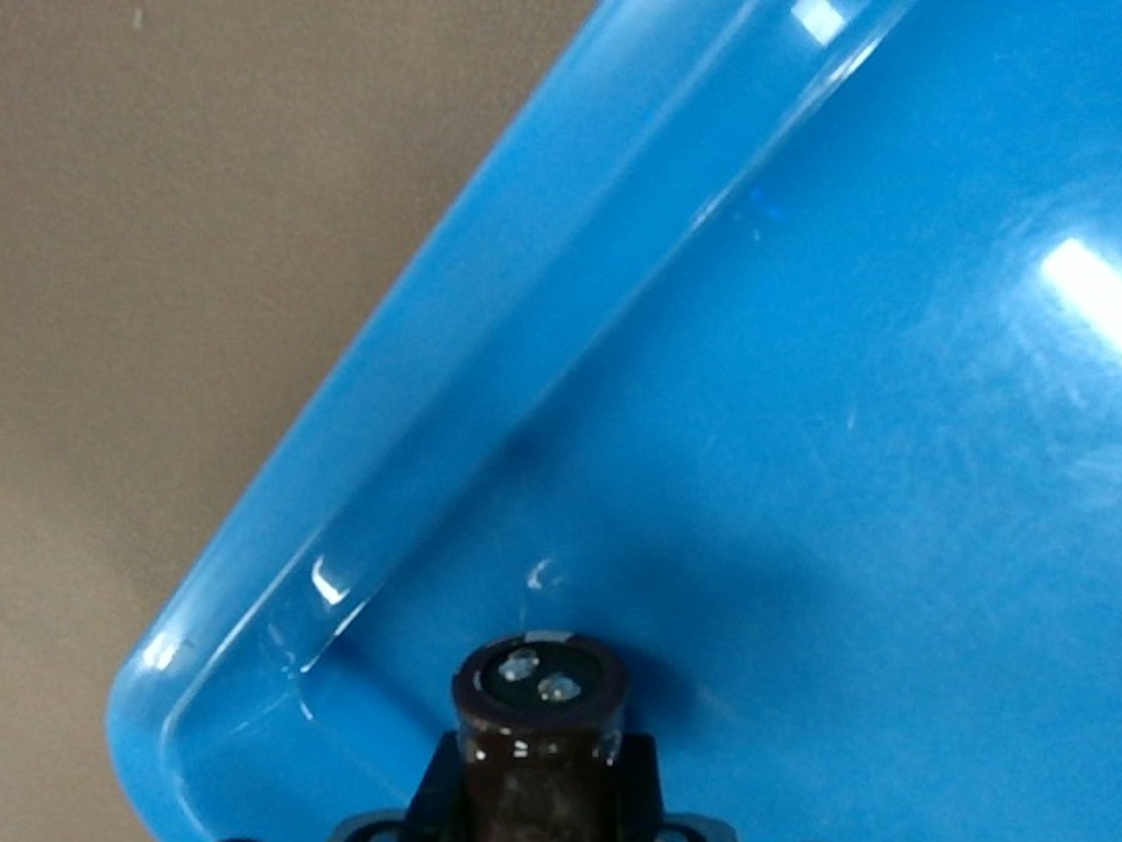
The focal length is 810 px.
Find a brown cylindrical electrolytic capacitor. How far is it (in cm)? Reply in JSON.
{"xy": [541, 694], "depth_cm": 13.1}
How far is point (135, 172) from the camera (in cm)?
13.8
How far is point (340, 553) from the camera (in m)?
0.132
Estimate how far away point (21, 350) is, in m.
0.158
